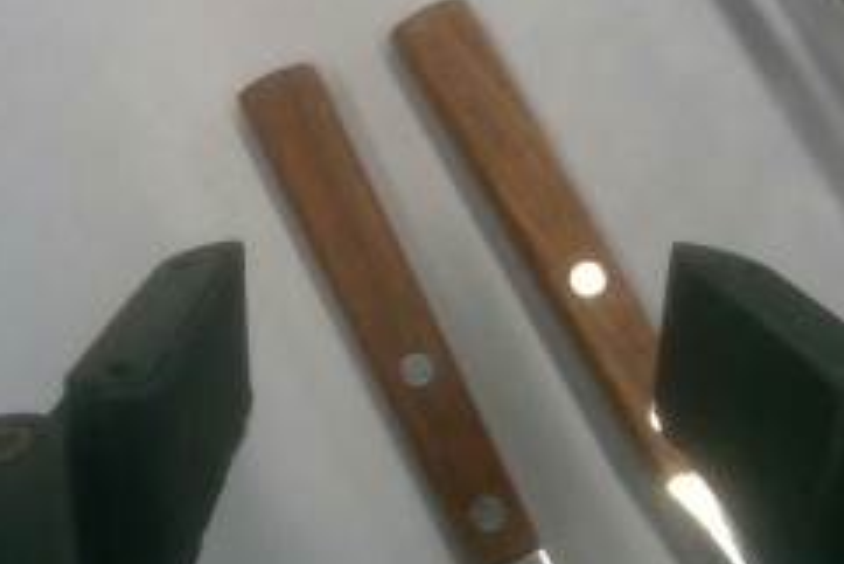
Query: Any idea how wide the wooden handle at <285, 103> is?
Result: Looks like 0.014 m.
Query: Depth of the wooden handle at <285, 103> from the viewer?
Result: Estimated at 0.143 m.
